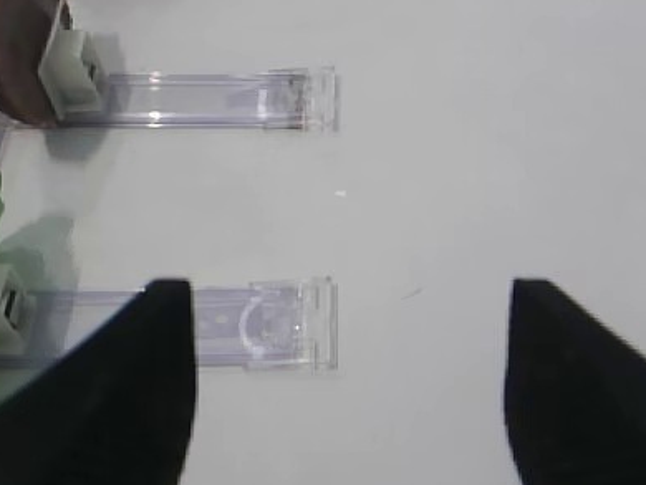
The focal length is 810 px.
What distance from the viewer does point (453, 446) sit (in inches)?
12.66

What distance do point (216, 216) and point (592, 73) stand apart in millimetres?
211

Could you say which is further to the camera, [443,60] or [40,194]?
[443,60]

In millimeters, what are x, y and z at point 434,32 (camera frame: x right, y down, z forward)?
(62, -117, 439)

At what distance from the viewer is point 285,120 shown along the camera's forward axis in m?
0.409

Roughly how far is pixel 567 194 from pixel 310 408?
157 millimetres

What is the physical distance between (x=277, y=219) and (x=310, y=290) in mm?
40

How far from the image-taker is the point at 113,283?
0.363 meters

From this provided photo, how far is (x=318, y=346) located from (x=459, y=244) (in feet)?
0.263

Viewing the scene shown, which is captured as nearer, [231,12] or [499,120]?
[499,120]

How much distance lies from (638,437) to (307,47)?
1.251 ft

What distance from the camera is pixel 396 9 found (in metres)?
0.449

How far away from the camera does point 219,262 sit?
367 millimetres

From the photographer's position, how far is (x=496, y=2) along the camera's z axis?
0.449 metres

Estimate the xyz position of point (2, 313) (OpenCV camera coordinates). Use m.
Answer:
(-0.123, 0.027, 0.321)

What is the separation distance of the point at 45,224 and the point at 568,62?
0.278 meters

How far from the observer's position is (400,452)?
1.053 feet

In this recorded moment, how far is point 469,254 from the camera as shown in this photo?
365 millimetres

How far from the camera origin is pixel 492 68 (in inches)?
16.64

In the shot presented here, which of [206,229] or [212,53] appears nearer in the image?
[206,229]

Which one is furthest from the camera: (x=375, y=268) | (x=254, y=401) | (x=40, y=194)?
(x=40, y=194)

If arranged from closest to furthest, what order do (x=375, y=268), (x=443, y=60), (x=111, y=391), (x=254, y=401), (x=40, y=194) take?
(x=111, y=391)
(x=254, y=401)
(x=375, y=268)
(x=40, y=194)
(x=443, y=60)

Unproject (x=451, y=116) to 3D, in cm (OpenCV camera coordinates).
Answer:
(6.6, -6.4, 40.7)
